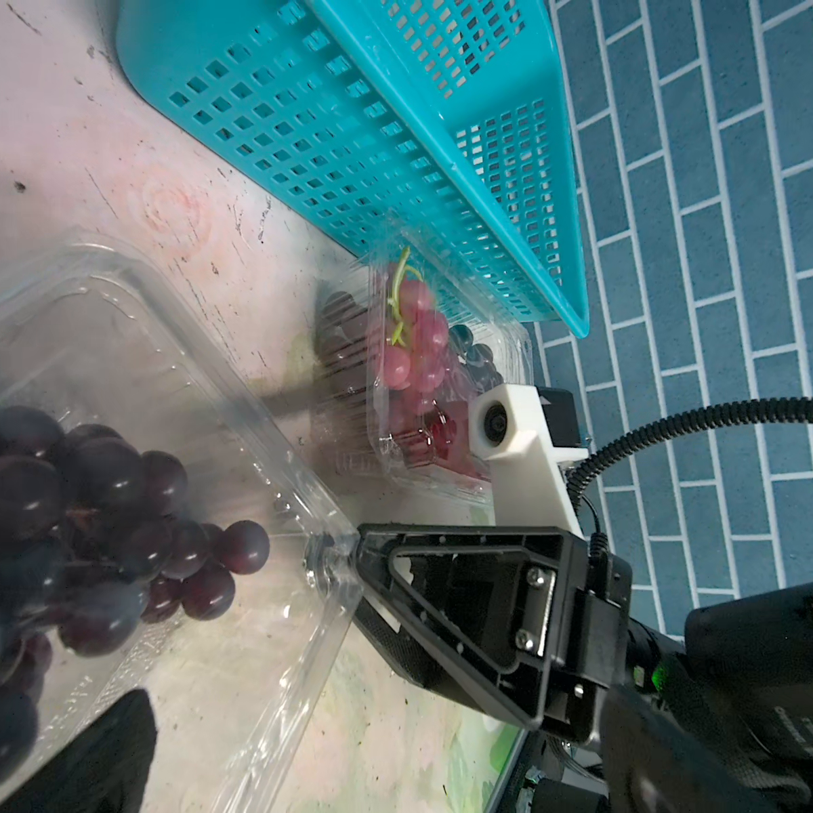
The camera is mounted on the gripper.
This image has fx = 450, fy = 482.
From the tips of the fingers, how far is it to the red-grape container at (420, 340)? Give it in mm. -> The fingertips are 161 mm from the red-grape container at (420, 340).
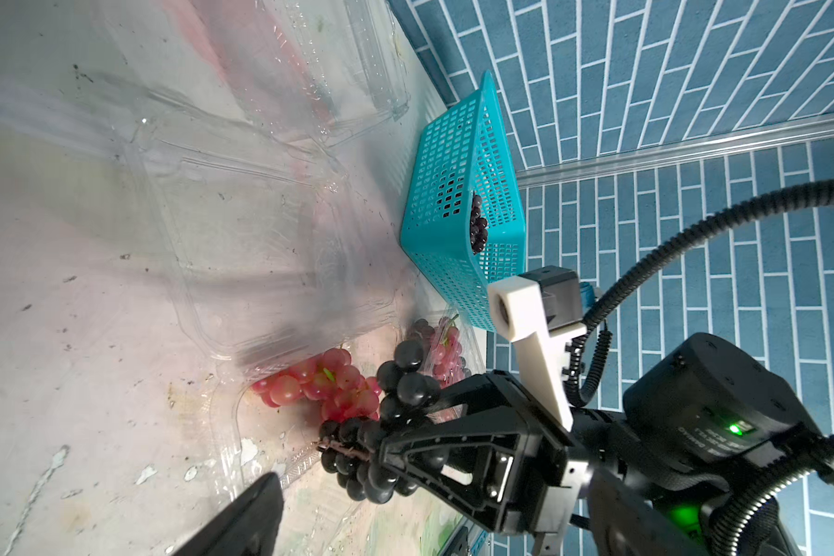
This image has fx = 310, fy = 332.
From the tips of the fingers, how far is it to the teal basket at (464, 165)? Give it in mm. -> The fingertips are 328 mm from the teal basket at (464, 165).
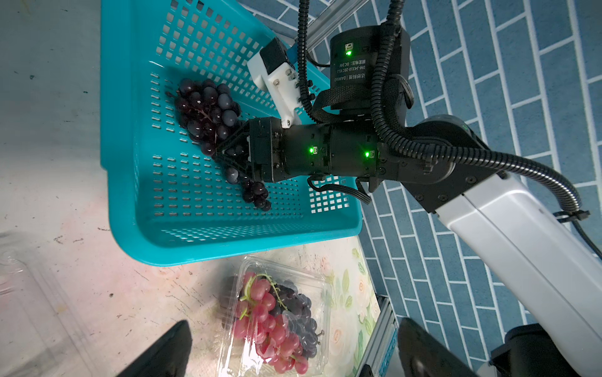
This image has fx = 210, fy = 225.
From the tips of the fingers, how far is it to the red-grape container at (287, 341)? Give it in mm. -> The fingertips are 203 mm from the red-grape container at (287, 341).
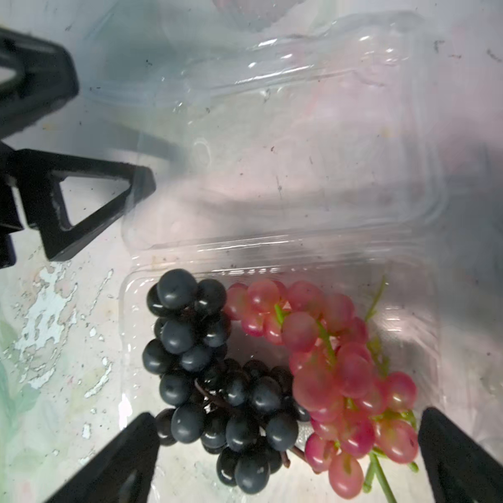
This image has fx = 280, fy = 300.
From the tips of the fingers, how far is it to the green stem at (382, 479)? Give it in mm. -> The fingertips are 116 mm from the green stem at (382, 479).
